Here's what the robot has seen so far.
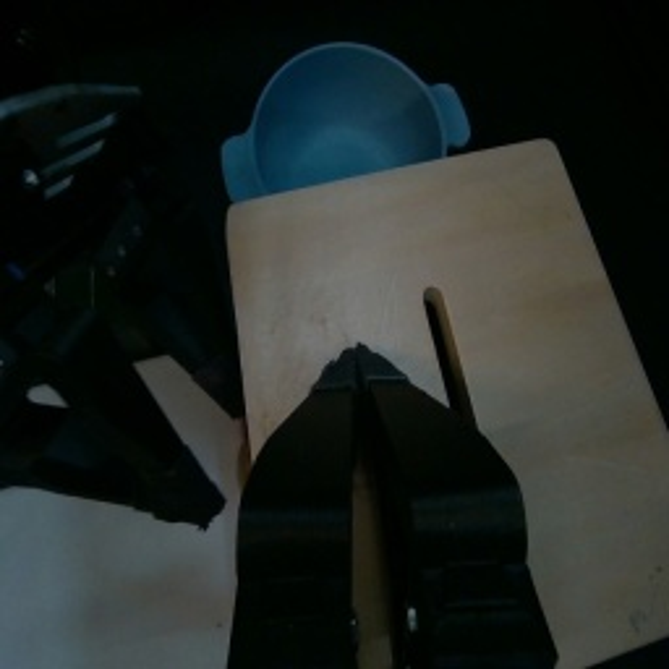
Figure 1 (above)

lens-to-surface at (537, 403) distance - 13.5 cm
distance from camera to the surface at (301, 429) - 9.3 cm
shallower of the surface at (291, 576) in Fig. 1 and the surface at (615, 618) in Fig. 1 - The surface at (291, 576) in Fig. 1
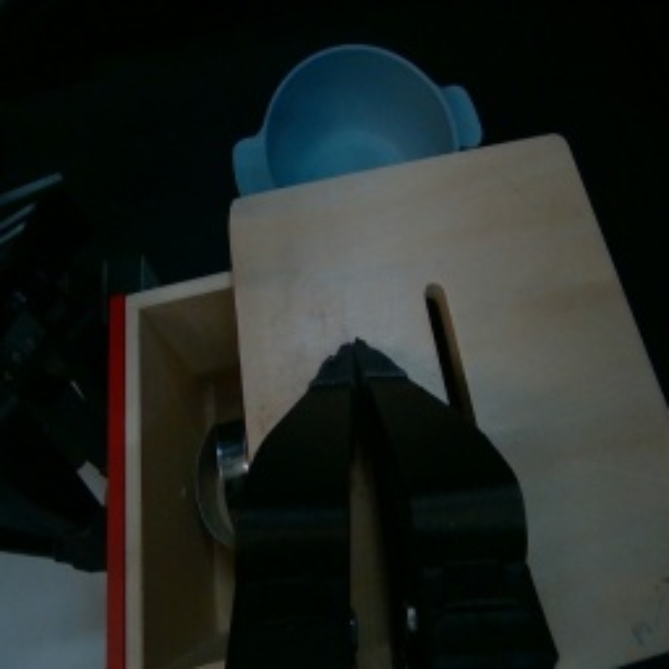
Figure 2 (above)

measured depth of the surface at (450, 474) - 7.7 cm
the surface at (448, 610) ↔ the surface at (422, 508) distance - 1.3 cm
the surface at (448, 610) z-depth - 6.8 cm
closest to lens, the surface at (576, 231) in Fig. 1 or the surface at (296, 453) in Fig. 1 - The surface at (296, 453) in Fig. 1
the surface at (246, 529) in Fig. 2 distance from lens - 7.1 cm
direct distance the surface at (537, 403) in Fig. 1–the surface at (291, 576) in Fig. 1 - 9.9 cm
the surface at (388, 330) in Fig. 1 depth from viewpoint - 13.9 cm
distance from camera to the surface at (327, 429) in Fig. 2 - 9.3 cm
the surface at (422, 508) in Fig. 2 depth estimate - 7.3 cm
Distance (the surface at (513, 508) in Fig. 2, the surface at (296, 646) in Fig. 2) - 4.1 cm
